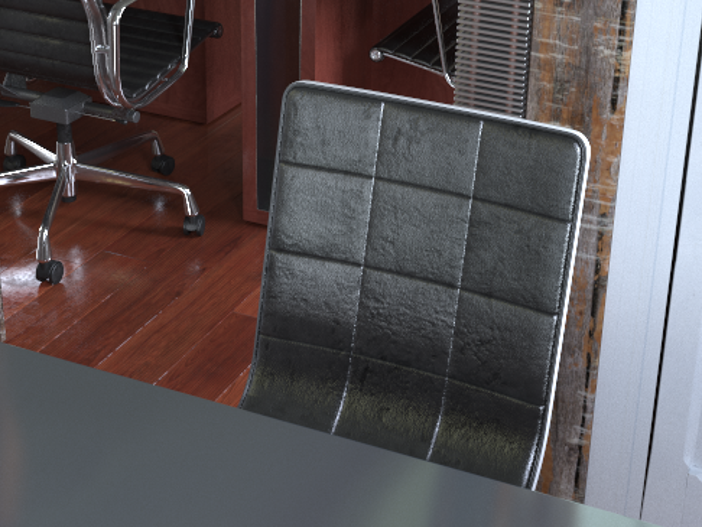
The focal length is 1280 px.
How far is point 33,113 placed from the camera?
10.5ft

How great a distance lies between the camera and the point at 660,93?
1.83 metres

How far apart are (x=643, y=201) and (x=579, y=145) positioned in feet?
1.25

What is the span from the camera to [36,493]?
1392 mm

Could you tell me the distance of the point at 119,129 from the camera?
3900mm

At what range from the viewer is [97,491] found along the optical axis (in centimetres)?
139

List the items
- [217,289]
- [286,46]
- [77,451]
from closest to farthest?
[77,451], [217,289], [286,46]

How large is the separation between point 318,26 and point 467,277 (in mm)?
1490

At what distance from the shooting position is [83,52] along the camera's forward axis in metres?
2.93

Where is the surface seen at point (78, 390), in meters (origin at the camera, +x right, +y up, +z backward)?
(-0.31, -0.14, -1.55)

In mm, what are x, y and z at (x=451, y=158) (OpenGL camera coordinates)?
(131, 137, -1664)

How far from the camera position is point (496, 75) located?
1.93 metres

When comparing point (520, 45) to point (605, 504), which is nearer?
point (520, 45)

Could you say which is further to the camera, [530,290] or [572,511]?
[530,290]

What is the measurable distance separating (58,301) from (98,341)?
0.21m

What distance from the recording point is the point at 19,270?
3.14 metres

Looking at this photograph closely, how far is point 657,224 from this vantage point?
6.33 feet

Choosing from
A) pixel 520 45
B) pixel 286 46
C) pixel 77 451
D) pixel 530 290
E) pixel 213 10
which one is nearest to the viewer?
pixel 77 451

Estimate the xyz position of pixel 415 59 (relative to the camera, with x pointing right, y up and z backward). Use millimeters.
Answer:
(157, 502, -3134)

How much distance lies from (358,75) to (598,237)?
148 centimetres

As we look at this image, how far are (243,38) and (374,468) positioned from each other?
1893 mm

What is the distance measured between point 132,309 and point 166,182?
389 millimetres

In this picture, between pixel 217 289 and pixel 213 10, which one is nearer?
pixel 217 289
